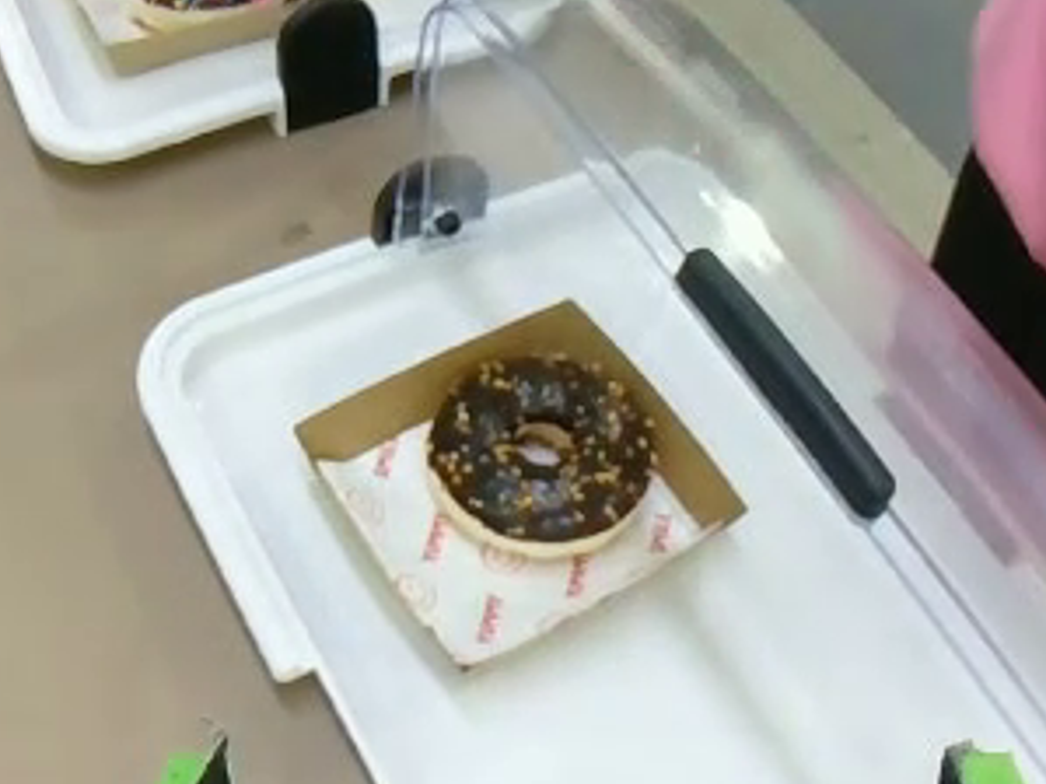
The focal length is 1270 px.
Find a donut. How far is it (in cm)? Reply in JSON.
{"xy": [540, 446], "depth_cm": 52.2}
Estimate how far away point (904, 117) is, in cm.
217.5
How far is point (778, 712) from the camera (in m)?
0.496
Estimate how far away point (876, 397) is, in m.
0.353
